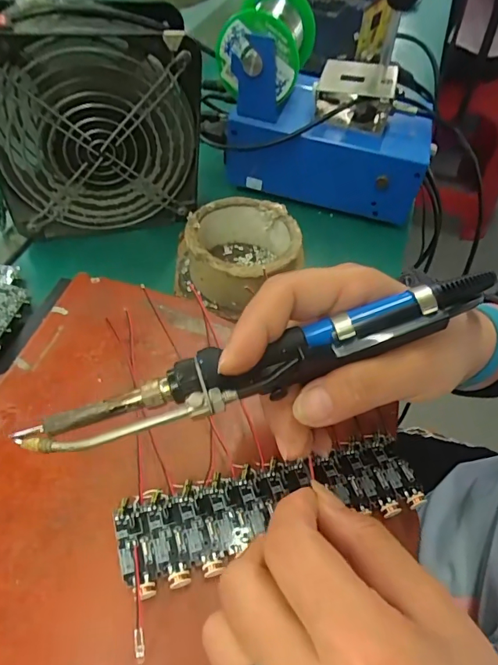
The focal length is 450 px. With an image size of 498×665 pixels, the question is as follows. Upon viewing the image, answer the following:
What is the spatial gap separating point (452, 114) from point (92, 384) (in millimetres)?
1362

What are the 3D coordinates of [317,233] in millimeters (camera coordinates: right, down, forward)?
(69, -97, 459)

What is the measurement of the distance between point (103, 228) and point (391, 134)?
0.266m

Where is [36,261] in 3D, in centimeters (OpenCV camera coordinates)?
(-17.6, -5.7, 38.4)

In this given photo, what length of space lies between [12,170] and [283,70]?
224mm

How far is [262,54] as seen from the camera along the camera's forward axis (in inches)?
14.71

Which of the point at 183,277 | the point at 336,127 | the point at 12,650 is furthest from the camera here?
the point at 336,127

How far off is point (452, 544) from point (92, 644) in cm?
25.5

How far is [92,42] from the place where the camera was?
0.294m

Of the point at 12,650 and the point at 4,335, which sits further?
the point at 4,335

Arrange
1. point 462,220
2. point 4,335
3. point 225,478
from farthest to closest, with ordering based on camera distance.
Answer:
point 462,220 > point 4,335 > point 225,478

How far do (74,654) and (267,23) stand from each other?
415 mm

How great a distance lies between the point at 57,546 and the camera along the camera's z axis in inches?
8.18

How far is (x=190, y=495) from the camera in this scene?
22.5cm

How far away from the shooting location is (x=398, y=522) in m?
0.227

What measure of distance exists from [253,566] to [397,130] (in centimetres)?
39.6

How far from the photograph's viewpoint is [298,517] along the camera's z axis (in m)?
0.150

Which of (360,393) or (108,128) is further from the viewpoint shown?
(108,128)

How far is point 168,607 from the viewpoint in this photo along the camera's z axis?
194 mm

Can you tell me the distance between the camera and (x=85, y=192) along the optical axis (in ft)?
1.195

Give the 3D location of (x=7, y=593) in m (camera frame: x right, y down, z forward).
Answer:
(-0.106, 0.115, 0.193)

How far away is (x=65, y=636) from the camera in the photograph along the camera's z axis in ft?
0.608

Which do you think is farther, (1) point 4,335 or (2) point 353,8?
(2) point 353,8
